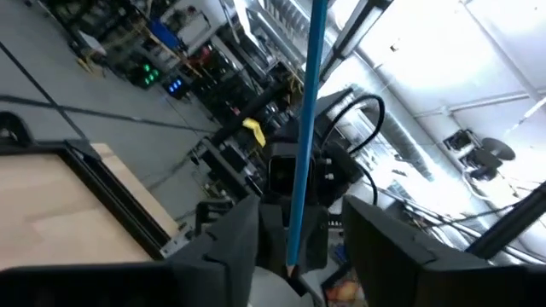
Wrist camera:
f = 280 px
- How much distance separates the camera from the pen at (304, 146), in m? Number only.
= 0.160
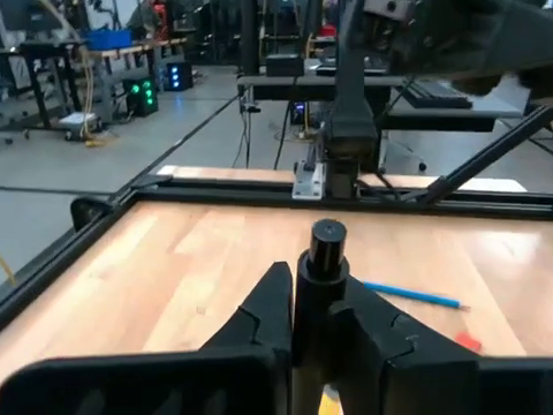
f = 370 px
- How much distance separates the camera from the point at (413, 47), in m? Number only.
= 0.209
